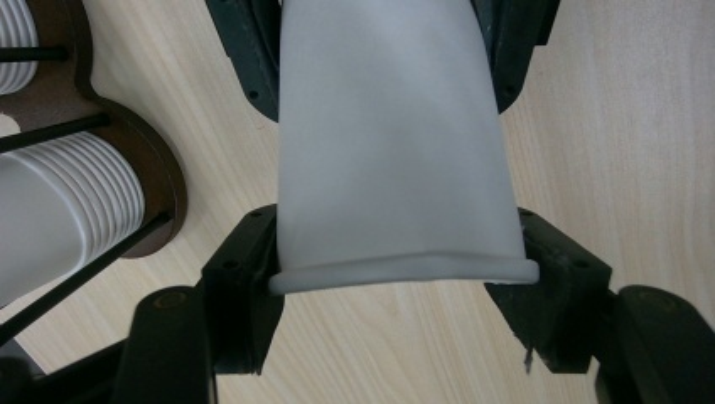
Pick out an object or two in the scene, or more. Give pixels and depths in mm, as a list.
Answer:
- white paper cup (397, 142): 53 mm

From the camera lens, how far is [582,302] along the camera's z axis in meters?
0.061

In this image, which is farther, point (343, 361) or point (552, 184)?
point (343, 361)

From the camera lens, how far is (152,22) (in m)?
0.188

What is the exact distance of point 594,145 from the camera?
6.89 inches

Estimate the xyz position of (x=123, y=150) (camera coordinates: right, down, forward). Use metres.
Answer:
(-0.135, -0.030, 0.210)

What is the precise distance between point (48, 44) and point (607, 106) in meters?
0.281

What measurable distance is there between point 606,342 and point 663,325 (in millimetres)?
10

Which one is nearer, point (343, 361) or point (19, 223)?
point (19, 223)

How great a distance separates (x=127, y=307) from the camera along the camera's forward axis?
286 millimetres

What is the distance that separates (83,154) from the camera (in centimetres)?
19.4

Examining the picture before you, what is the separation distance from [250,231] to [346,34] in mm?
42

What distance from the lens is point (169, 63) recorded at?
0.643 ft

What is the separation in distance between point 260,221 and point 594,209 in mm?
180

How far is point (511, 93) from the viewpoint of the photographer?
93 millimetres

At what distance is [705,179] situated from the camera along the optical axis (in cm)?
17.2

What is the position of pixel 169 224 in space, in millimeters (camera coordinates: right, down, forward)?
(-118, 14, 228)

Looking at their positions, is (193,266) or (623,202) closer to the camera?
(623,202)
